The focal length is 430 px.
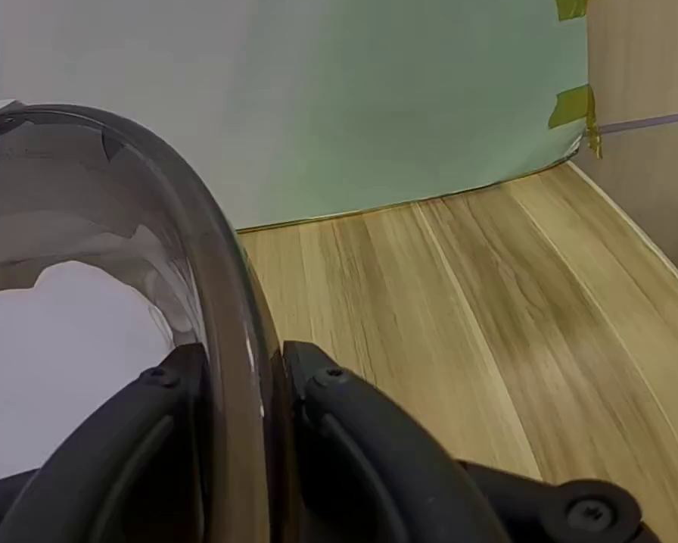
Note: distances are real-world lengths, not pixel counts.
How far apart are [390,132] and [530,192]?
0.768 feet

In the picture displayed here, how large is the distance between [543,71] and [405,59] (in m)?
0.22

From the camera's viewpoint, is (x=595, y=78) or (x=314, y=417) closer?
(x=314, y=417)

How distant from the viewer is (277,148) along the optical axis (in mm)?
529

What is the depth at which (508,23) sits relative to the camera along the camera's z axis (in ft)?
1.59

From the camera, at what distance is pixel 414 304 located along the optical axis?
47.8 cm

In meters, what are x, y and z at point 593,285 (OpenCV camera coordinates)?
(0.300, 0.032, 0.464)

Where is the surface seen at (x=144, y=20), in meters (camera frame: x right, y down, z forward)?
(-0.220, -0.285, 0.399)

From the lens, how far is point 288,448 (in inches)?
3.58

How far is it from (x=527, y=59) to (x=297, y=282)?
1.409ft

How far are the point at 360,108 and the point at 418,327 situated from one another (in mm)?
274

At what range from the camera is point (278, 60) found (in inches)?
18.20

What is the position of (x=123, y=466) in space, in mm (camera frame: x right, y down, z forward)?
(-33, 35, 63)

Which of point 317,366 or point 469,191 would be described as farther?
point 469,191

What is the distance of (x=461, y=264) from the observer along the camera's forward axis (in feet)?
1.69

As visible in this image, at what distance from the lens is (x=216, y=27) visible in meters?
0.42

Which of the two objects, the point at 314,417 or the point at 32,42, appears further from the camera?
the point at 32,42

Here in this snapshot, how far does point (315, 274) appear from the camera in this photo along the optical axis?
52.5 centimetres

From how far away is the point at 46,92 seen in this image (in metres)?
0.42

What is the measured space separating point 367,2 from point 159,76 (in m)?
0.27

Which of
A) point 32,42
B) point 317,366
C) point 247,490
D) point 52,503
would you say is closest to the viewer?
point 52,503

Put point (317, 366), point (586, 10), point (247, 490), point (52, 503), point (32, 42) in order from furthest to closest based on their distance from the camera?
point (586, 10)
point (32, 42)
point (317, 366)
point (247, 490)
point (52, 503)

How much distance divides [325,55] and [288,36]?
0.05 metres
